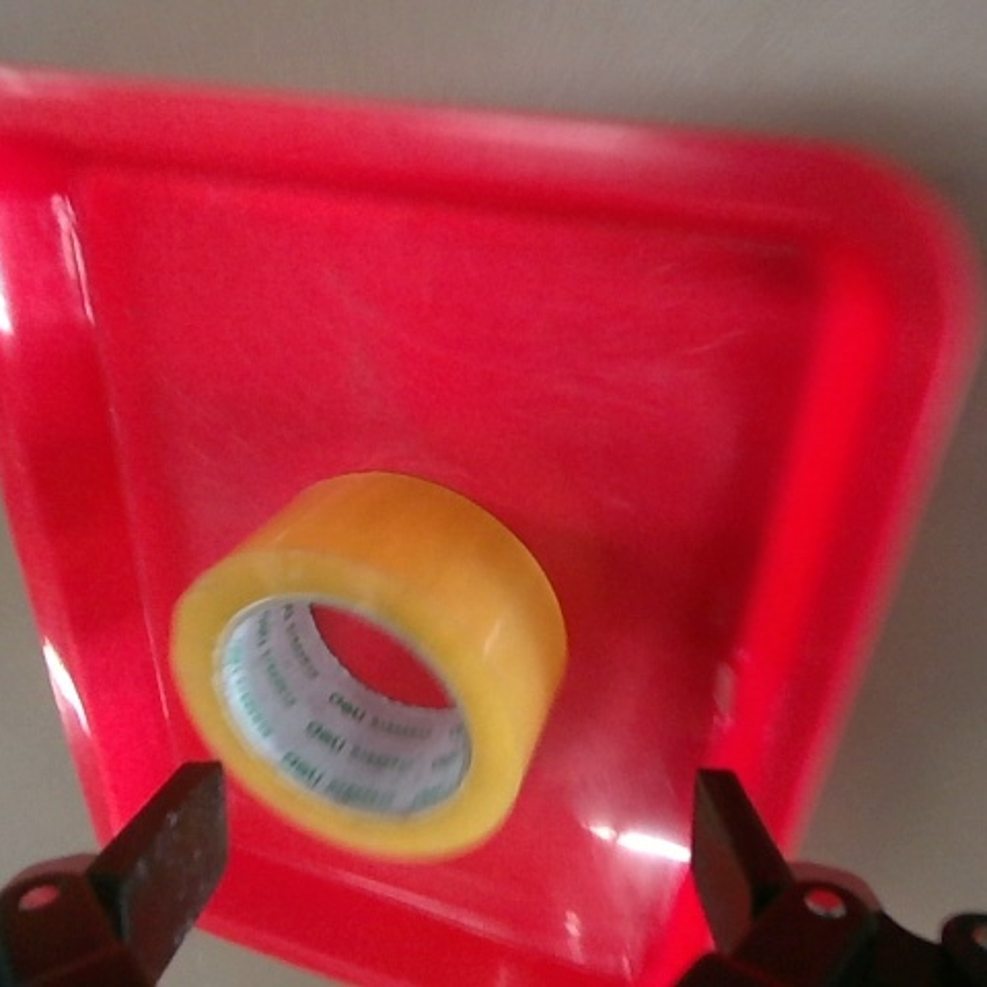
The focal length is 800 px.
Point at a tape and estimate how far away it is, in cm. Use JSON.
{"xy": [373, 659], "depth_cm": 28.4}
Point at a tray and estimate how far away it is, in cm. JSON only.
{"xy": [476, 270], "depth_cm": 20.8}
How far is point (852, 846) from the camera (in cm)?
25.6
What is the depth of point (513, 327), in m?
0.212
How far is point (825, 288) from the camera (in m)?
0.180
